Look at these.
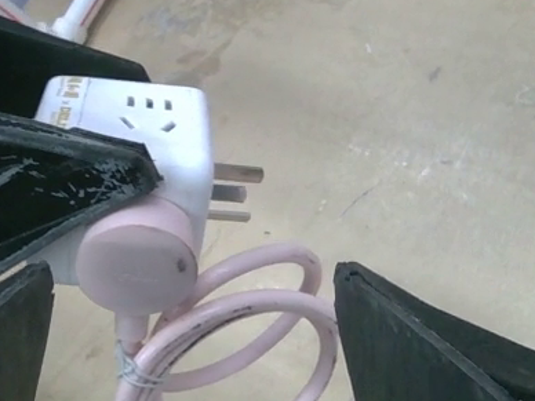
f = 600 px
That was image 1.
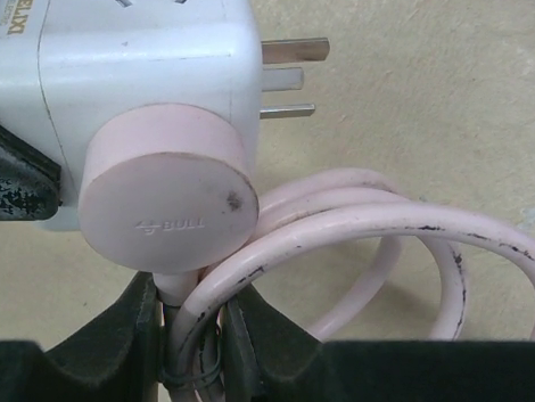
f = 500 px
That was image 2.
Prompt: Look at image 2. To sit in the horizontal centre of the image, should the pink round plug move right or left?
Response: Right.

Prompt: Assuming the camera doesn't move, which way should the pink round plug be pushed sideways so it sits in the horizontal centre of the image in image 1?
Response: Right.

